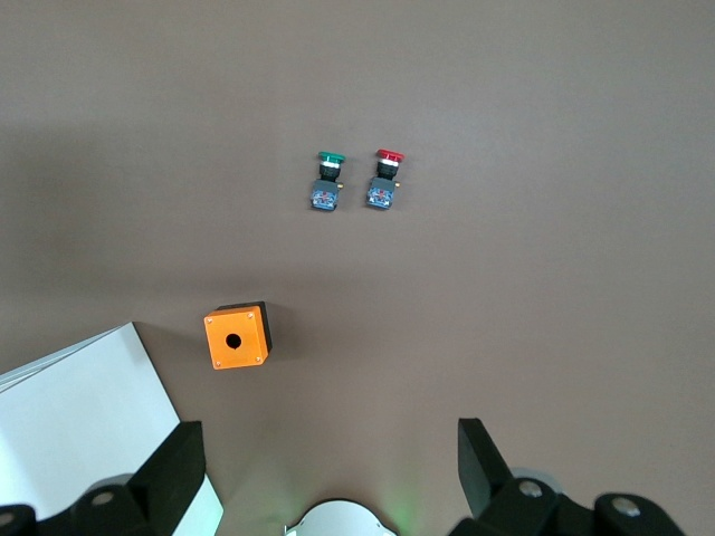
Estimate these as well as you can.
- What's the range from the camera to the point at (332, 122)? Use centimeters.
- 60.7cm.
- how far away is the point at (178, 348) from the camera in this shot
Use centimeters.
- 67.3cm.
- Distance from the point at (16, 256) to the point at (58, 239)? Use centimeters.
- 7.4cm.
- Give the 3D distance separating the point at (332, 122) and the point at (609, 444). Use centimeters.
- 65.8cm.
- Estimate, in the real 3D scene, the distance from the point at (332, 477) to the point at (110, 322). Use centimeters.
- 43.3cm.
- Depth of the point at (58, 239) from the viewer? Use centimeters.
- 64.9cm.
